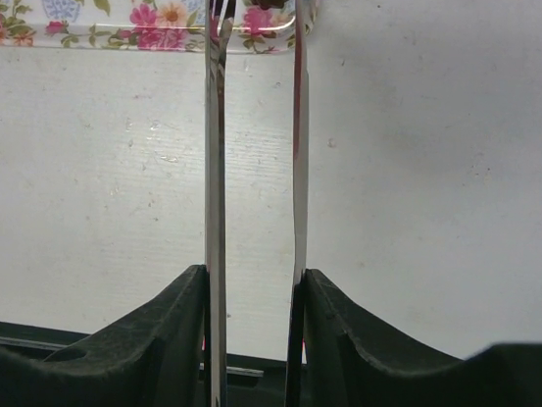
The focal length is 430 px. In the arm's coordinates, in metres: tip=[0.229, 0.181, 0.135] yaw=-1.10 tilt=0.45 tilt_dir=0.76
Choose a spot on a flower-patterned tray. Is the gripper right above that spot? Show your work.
Flower-patterned tray: pixel (78, 17)
Going straight down, the gripper lands at: (283, 160)
Error right in the picture ≈ -0.119 m
Error up in the picture ≈ 0.081 m
Picture right, in the arm's axes = (cos(yaw), sin(yaw)) = (cos(-1.10), sin(-1.10)) = (0.454, -0.891)
Picture up, in the arm's axes = (-sin(yaw), cos(yaw)) = (0.891, 0.454)
Move = error right × picture right + error up × picture up = -0.119 × (0.454, -0.891) + 0.081 × (0.891, 0.454) = (0.018, 0.143) m
New position = tip + move = (0.229, 0.181) + (0.018, 0.143) = (0.247, 0.324) m
Distance to move = √(0.018² + 0.143²) = 0.144 m
Lined up (within 0.02 m)? 0.144 ≥ 0.02, so no
